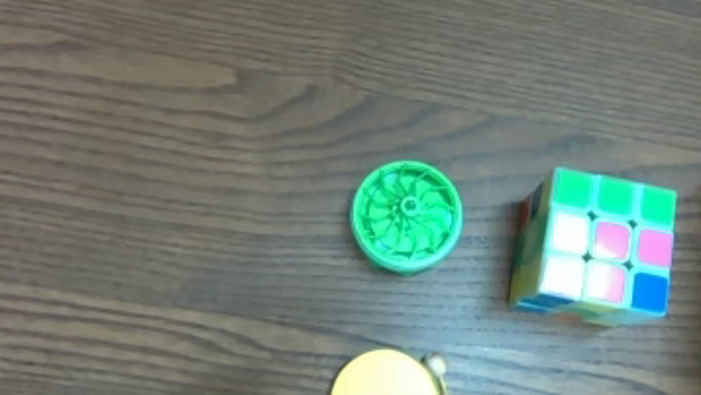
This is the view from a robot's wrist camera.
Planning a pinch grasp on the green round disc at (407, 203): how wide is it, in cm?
about 5 cm
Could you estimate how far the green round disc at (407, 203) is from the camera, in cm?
about 30 cm
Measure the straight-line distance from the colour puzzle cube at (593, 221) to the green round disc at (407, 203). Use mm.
about 85 mm
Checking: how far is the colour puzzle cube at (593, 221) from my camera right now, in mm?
about 270 mm
